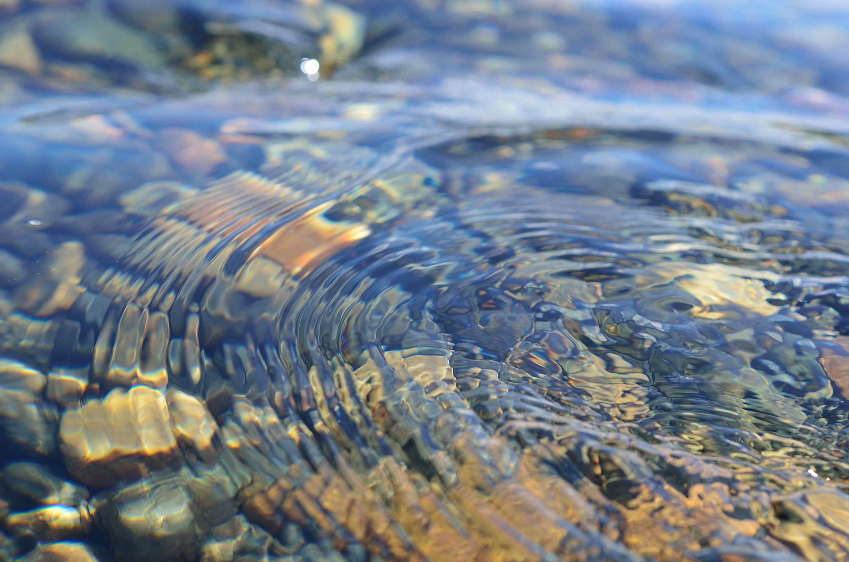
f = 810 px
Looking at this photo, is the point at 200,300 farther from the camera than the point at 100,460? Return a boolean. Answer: true
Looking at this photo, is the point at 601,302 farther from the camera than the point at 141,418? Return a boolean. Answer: true
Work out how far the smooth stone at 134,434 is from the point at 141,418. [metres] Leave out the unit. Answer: 0.009
